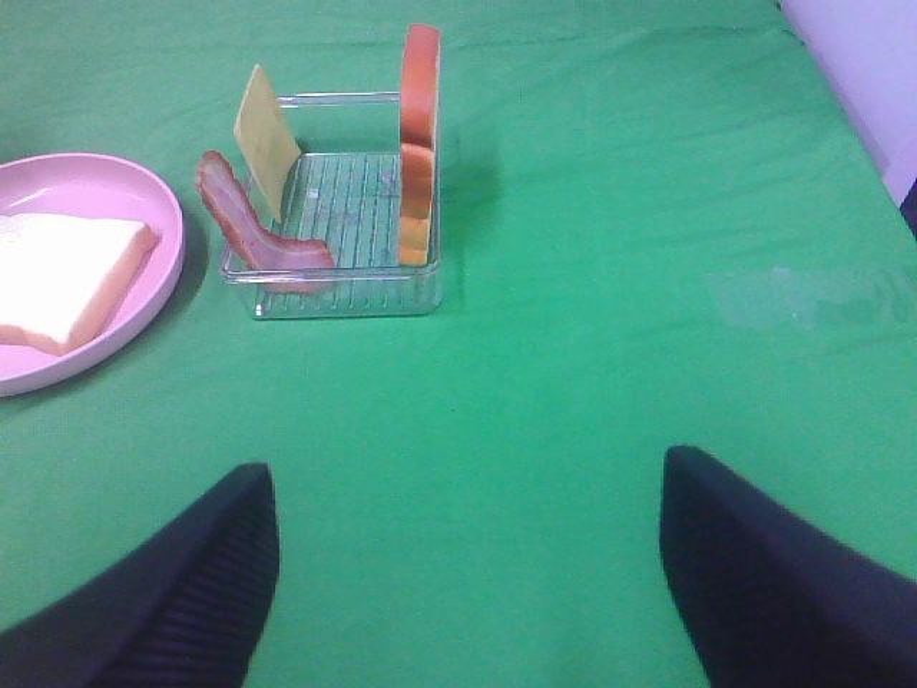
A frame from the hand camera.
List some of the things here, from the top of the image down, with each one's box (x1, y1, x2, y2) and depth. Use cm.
- pink plate: [0, 153, 183, 397]; 53.8 cm
- white sandwich bread: [0, 212, 159, 355]; 45.4 cm

